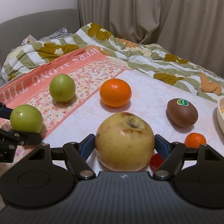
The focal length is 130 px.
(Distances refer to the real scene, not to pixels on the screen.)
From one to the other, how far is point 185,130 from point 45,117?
0.819ft

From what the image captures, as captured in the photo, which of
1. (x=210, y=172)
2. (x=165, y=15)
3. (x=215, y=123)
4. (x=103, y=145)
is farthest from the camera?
(x=165, y=15)

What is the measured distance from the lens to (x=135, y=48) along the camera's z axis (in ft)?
3.163

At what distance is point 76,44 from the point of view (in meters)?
0.952

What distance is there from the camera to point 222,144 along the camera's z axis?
17.2 cm

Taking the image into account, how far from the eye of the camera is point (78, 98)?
24.9cm

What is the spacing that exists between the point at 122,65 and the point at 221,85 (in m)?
0.833

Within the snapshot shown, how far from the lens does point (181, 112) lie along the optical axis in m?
0.187

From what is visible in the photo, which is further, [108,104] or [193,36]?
[193,36]

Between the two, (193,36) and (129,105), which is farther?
(193,36)

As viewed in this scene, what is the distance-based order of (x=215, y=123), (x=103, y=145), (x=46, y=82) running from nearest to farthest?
1. (x=103, y=145)
2. (x=215, y=123)
3. (x=46, y=82)

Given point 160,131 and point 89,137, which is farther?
point 160,131

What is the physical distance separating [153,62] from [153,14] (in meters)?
0.572

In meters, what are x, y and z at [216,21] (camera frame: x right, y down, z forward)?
(0.973, -0.856, 0.670)

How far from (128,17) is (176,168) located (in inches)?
56.19

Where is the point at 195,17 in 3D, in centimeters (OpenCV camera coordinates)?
(79.0, -91.6, 78.9)

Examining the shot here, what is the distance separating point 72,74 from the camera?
0.315 metres

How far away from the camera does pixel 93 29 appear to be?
97.1 cm

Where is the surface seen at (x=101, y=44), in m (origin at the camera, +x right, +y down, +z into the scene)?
(-0.091, -0.527, 0.919)

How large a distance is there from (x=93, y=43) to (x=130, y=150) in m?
1.023

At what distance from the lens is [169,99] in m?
0.261

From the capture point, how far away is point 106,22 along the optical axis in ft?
4.043

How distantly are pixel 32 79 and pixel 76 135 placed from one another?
0.202m
